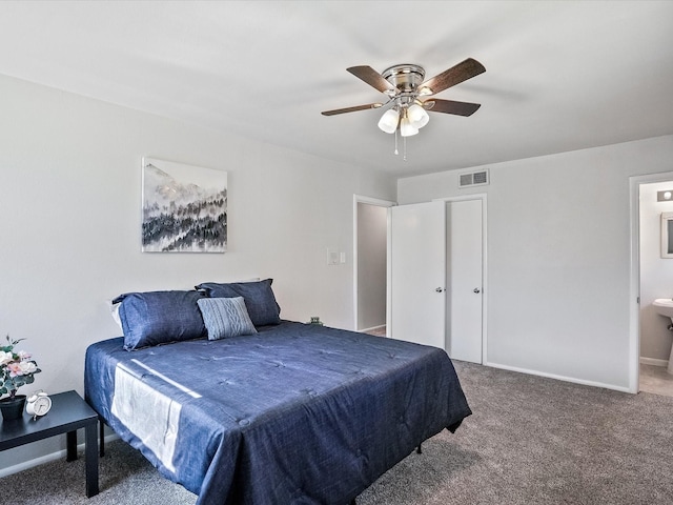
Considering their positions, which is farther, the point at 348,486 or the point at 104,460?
the point at 104,460

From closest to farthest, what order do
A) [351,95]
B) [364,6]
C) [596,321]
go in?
[364,6]
[351,95]
[596,321]

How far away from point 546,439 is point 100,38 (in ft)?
11.7

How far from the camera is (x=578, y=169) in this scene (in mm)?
3916

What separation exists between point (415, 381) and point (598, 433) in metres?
1.64

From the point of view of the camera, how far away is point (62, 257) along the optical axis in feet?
8.23

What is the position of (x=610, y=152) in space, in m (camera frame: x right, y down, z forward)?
(2.62, -0.96, 3.73)

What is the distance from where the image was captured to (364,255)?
245 inches

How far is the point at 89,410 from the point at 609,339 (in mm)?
4293

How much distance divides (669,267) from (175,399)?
212 inches

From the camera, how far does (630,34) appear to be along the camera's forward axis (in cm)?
186

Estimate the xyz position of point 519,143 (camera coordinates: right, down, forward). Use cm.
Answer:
(174, -103, 370)

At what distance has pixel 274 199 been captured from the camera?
380cm

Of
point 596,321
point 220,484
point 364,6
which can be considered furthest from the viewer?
point 596,321

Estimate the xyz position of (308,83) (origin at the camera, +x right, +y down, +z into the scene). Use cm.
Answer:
(-17, -105, 242)

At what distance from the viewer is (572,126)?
10.5ft

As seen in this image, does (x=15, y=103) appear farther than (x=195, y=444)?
Yes

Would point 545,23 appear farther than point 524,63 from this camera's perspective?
No

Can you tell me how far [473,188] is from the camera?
466 cm

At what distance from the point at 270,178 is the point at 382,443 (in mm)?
2628

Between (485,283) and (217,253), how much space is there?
303 cm

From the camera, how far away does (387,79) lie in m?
2.24

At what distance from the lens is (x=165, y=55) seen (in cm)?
208
